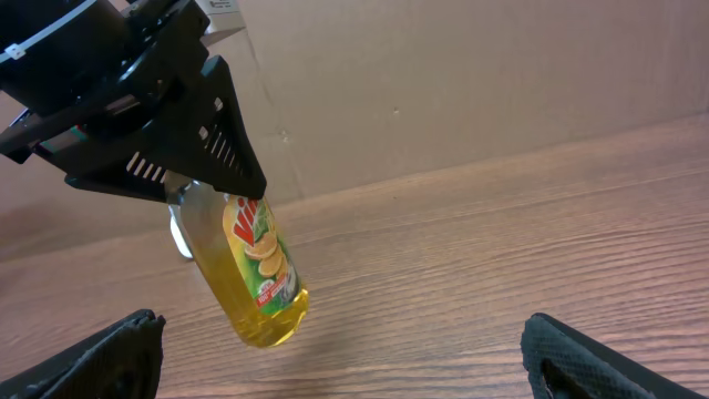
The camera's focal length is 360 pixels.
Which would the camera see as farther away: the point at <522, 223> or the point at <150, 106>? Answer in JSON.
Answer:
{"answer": "point at <522, 223>"}
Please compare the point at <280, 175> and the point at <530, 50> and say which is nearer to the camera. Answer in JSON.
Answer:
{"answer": "point at <530, 50>"}
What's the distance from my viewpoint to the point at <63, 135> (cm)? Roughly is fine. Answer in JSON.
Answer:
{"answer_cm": 15}
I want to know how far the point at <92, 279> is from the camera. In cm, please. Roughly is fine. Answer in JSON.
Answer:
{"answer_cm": 58}
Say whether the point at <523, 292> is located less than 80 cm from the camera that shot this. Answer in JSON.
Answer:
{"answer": true}
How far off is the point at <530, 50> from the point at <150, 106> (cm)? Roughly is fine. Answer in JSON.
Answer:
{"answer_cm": 55}
